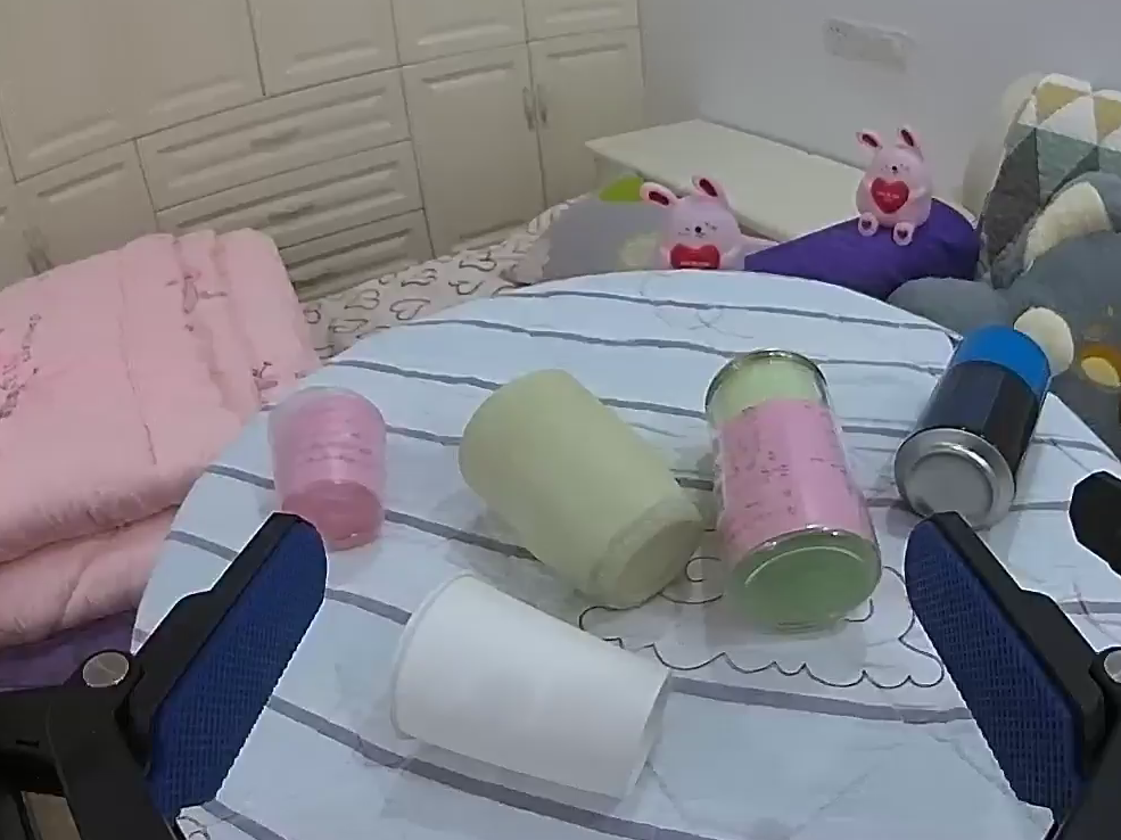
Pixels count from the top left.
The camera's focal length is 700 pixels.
Suppose the pale yellow cup at x=571, y=479 and the pink cup at x=326, y=433 swapped positions. From the camera's view, which side of the pale yellow cup at x=571, y=479 would the pink cup at x=326, y=433 sit on, right or left?
[A] right
[B] left
-> [A]
When painting this scene from back to front, would the white paper cup at x=502, y=684 be painted before the pink cup at x=326, y=433?
[A] yes
[B] no
-> [B]
From the camera's view, would pushing the pale yellow cup at x=571, y=479 on its right side make it slide toward the pink cup at x=326, y=433?
[A] no
[B] yes
-> [B]
